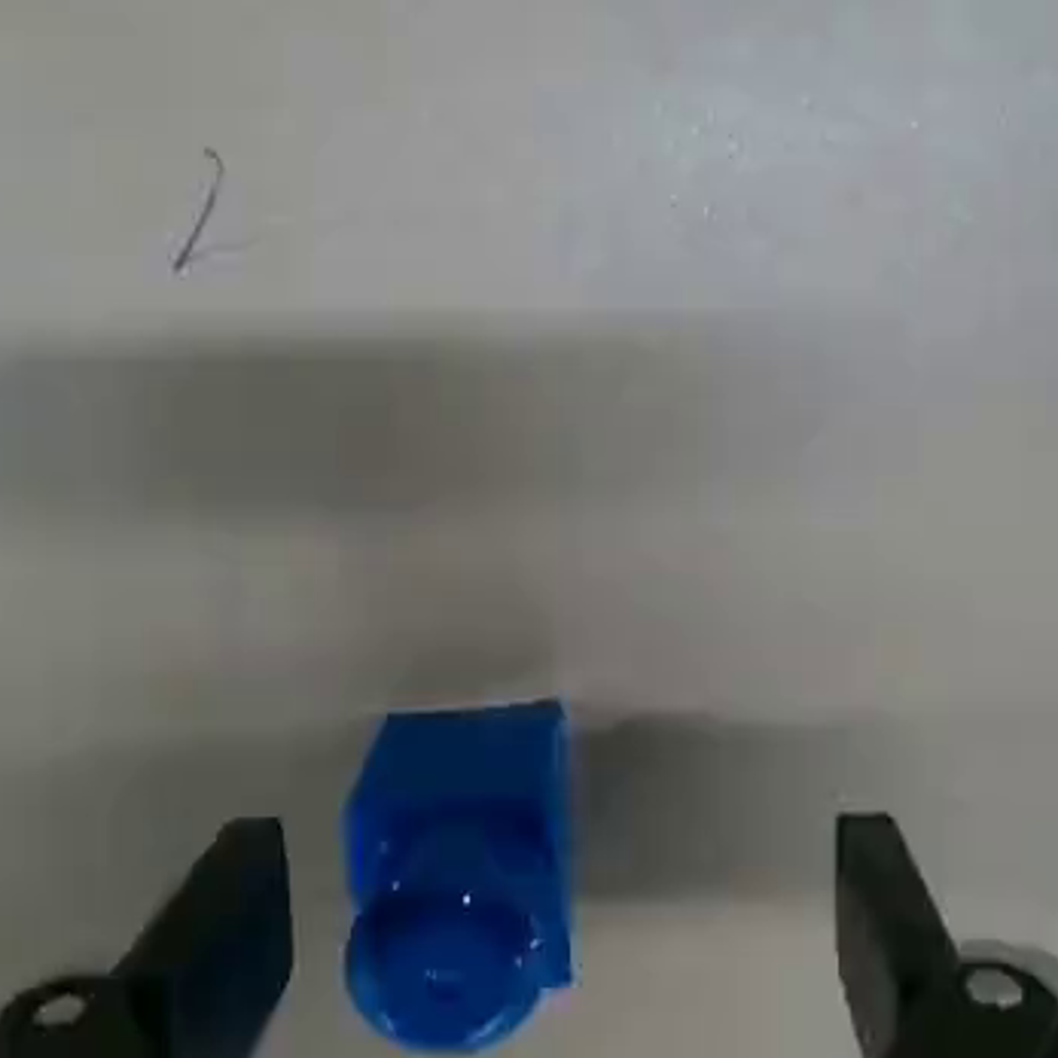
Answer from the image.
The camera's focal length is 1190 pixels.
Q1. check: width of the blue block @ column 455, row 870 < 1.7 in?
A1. Yes.

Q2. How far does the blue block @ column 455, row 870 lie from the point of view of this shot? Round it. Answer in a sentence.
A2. The blue block @ column 455, row 870 appears at a camera distance of 15 cm.

